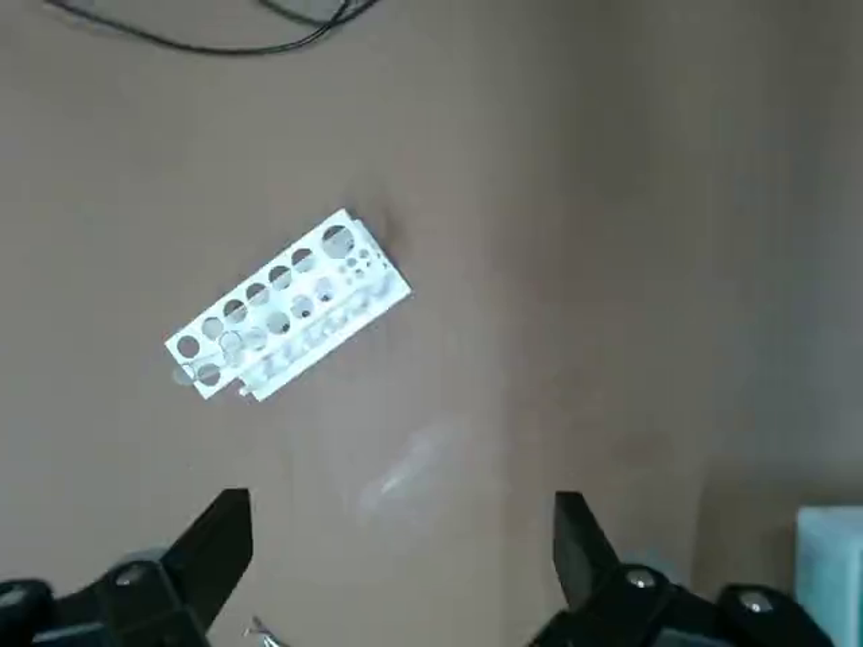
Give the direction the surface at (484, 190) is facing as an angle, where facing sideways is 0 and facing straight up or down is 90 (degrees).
90°.
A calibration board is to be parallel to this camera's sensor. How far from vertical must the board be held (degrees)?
84°.
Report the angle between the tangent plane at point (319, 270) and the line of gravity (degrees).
89°.
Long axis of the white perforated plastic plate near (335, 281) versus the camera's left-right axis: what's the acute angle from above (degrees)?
36°.
